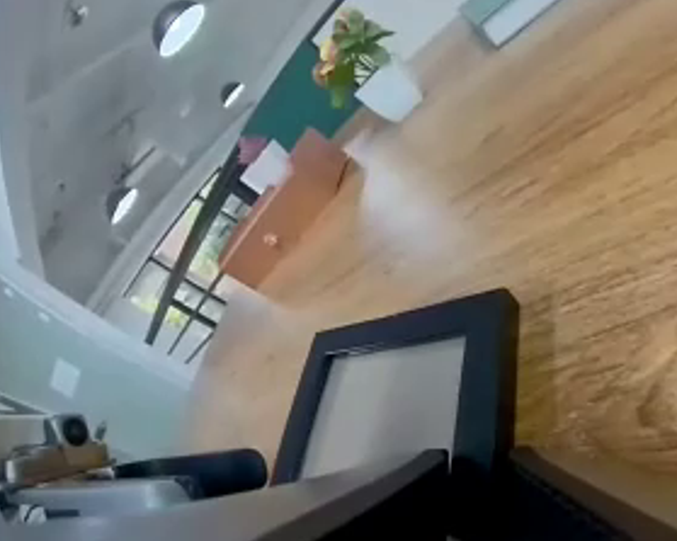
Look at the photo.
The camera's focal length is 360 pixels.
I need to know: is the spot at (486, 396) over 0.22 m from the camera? No
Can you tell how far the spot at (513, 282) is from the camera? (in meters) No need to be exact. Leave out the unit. 0.14
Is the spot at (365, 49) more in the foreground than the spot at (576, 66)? No
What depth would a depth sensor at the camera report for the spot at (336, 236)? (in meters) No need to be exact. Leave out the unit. 0.40
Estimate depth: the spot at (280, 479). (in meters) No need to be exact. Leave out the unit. 0.16
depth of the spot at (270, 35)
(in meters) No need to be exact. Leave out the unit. 5.43
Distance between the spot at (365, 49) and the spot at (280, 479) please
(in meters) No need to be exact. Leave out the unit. 0.44
